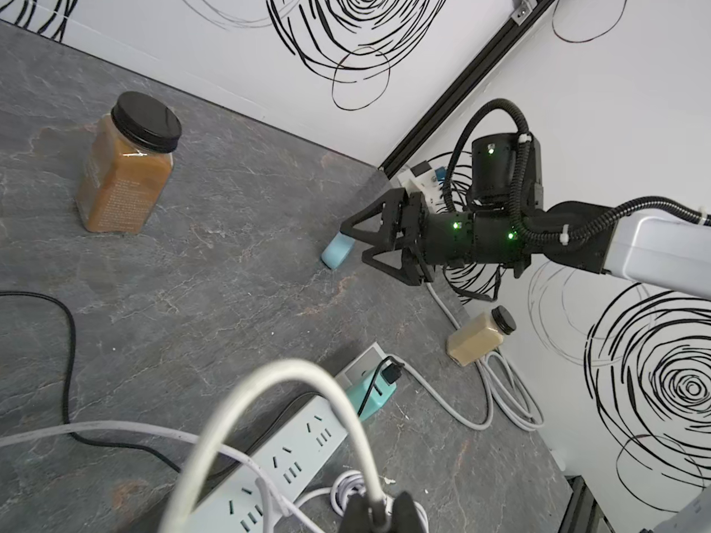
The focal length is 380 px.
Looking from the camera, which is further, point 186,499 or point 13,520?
point 13,520

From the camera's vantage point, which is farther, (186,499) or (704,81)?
(704,81)

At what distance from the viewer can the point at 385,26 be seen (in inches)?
25.24

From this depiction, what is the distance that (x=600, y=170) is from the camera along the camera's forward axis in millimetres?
655

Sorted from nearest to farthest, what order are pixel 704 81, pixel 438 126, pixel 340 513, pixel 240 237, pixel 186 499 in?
pixel 186 499 → pixel 340 513 → pixel 240 237 → pixel 704 81 → pixel 438 126

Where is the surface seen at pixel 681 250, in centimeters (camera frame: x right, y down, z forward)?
(28.8, -1.3, 31.6)

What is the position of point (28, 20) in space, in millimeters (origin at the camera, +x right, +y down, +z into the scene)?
(-344, -242, 435)

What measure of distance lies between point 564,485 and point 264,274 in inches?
23.32

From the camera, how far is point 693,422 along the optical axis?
0.56m

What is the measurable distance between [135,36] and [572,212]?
21.36 inches

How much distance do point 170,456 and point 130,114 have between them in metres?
0.22

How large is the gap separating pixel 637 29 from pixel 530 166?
0.47 m

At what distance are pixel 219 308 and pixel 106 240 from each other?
0.335 feet

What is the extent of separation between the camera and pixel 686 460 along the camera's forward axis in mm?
559

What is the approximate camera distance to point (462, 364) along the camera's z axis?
0.59m

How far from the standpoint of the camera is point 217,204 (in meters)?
0.44

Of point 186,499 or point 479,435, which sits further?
point 479,435

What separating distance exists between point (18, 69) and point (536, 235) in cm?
51.0

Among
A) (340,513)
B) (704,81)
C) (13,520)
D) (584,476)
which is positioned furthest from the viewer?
(584,476)

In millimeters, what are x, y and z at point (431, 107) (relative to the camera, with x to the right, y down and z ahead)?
(169, -325, 840)

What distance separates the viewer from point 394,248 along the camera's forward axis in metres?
0.43

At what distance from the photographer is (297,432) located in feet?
0.98

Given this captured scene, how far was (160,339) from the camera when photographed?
30.5 cm
